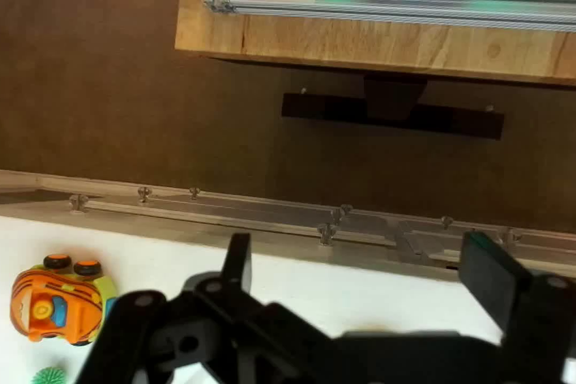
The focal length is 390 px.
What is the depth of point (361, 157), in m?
1.19
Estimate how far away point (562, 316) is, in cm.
9.3
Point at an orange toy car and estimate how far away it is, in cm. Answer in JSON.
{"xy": [62, 300], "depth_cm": 43.2}
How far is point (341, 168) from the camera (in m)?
1.20
